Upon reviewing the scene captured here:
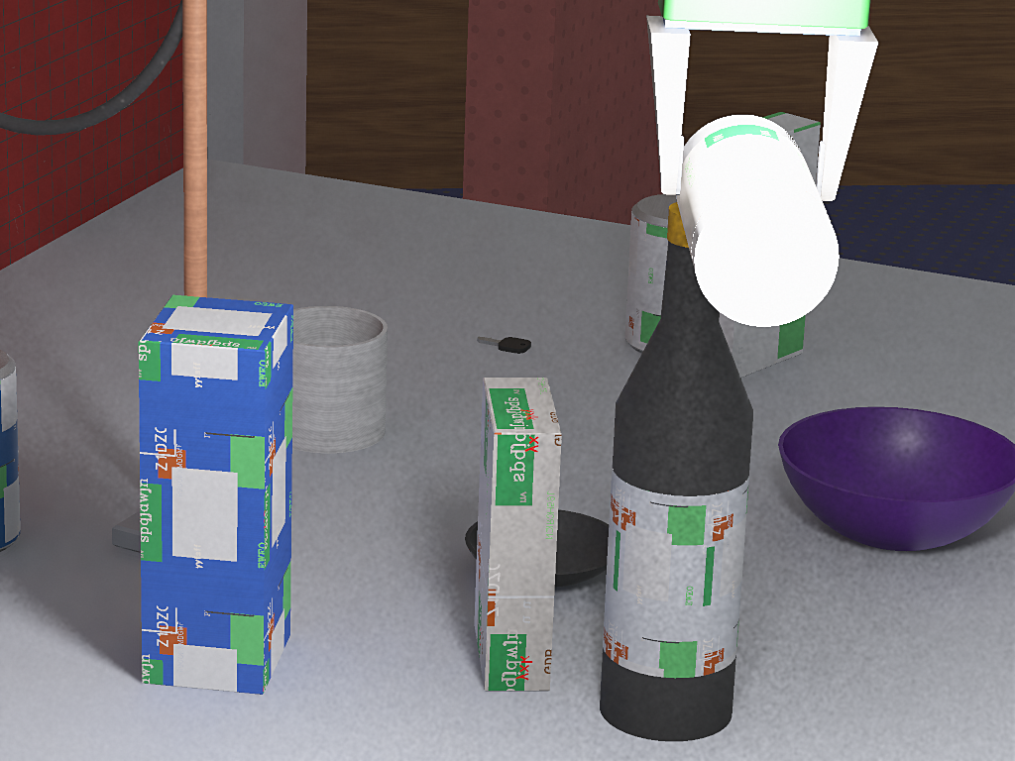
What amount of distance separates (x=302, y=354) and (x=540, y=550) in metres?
0.381

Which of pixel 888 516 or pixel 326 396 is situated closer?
pixel 888 516

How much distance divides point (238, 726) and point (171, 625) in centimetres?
7.3

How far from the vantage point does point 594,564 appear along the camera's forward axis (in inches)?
72.53

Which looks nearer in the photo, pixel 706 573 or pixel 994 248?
pixel 706 573

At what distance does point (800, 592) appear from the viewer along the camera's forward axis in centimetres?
182.7

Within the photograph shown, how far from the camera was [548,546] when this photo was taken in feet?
5.433

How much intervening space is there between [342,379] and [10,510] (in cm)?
26.7

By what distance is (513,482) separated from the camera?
64.55 inches

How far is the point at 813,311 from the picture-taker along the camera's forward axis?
231.2 cm

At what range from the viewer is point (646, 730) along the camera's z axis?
1.638m

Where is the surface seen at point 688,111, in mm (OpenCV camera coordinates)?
(344, -512, 5565)

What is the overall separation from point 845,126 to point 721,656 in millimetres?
400

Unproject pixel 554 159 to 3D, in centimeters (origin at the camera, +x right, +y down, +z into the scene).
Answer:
(6.5, -30.5, 403.2)

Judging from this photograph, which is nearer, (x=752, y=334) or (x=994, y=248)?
(x=752, y=334)

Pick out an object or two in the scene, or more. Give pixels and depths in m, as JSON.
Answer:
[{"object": "bottle", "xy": [755, 222], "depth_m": 1.273}, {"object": "key", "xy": [507, 344], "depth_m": 2.208}]

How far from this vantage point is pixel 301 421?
200.3 centimetres

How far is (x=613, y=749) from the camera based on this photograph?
5.339ft
